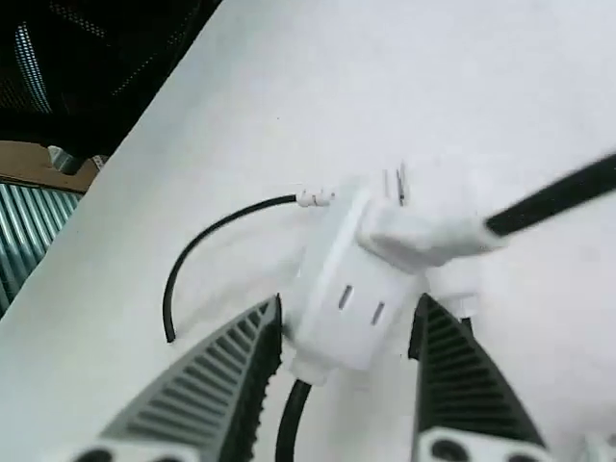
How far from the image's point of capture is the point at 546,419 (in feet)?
0.477

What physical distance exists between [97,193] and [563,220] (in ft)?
0.830

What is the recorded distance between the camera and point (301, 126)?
20.6 centimetres

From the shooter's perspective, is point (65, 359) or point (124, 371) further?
point (65, 359)

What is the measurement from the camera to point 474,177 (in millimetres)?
166

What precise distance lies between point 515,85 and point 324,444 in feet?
0.527

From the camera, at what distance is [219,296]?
8.56 inches

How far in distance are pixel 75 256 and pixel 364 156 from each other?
199mm

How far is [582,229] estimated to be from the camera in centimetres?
14.7

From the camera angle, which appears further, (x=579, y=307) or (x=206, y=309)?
(x=206, y=309)

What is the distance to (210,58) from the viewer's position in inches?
9.44

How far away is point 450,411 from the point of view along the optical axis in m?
0.085

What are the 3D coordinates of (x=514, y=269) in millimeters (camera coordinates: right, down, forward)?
(73, 14, 156)

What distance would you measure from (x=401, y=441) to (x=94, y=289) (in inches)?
7.73

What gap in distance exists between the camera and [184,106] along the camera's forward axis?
0.245 metres

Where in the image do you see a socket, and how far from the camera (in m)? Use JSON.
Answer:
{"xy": [337, 288], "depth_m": 0.119}

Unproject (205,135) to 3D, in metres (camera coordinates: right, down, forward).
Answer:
(-0.056, -0.052, 0.235)

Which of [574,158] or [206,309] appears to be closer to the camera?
[574,158]
